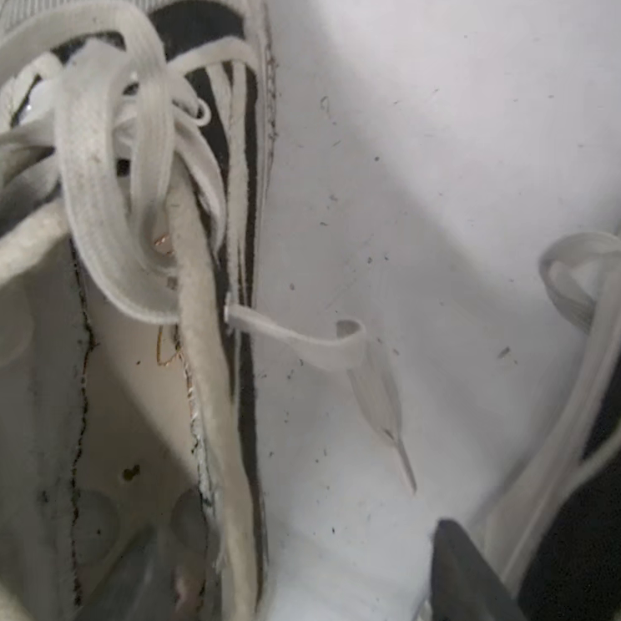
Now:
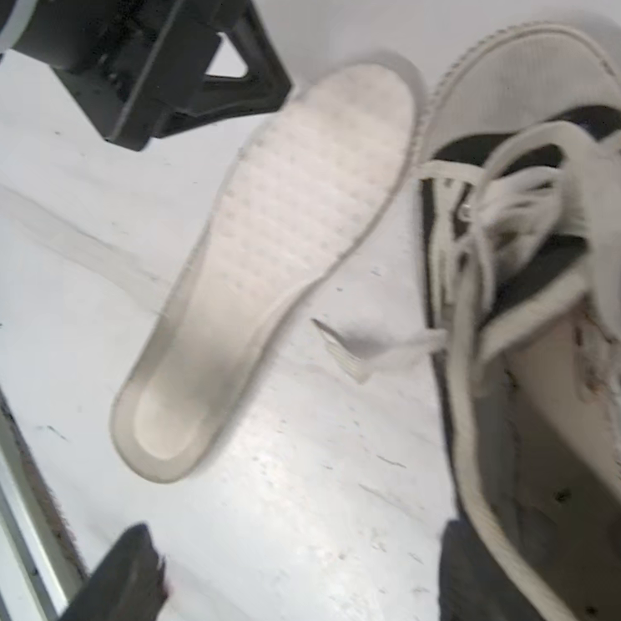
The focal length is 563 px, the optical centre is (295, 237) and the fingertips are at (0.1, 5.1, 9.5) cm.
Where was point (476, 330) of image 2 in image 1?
out of view
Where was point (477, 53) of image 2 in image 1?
out of view
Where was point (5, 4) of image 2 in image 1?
out of view
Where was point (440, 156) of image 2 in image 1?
[8, 30]
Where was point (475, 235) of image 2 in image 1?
out of view
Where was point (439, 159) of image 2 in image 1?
[6, 33]
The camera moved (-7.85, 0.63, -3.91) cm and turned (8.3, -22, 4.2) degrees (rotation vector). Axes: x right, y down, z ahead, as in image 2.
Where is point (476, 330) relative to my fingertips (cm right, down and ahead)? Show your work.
Match in image 1: out of view, so can't triangulate
Estimated depth ≈ 17.2 cm
Right of the camera ≈ 5.5 cm
Down from the camera ≈ 2.6 cm
Offset = (right, down, depth) − fingertips = (5.5, 2.6, 17.2) − (0.1, 5.1, 9.5) = (5.4, -2.5, 7.7) cm
Between the fingers? no
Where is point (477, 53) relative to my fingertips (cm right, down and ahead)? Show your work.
Match in image 1: out of view, so can't triangulate
Estimated depth ≈ 23.9 cm
Right of the camera ≈ 7.8 cm
Down from the camera ≈ -7.3 cm
Offset = (right, down, depth) − fingertips = (7.8, -7.3, 23.9) − (0.1, 5.1, 9.5) = (7.7, -12.4, 14.4) cm
Between the fingers? no
